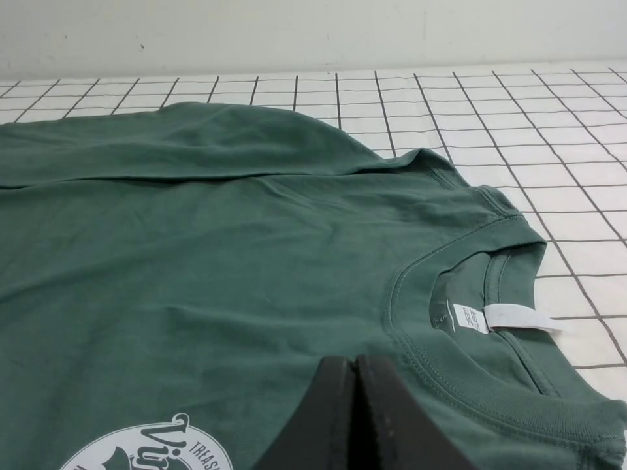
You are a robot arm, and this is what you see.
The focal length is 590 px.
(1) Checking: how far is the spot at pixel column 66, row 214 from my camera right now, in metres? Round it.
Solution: It's about 0.46 m away.
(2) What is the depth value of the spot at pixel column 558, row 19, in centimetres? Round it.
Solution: It's 73 cm away.
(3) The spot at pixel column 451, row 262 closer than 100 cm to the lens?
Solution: Yes.
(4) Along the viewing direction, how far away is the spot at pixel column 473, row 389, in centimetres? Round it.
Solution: The depth is 30 cm.
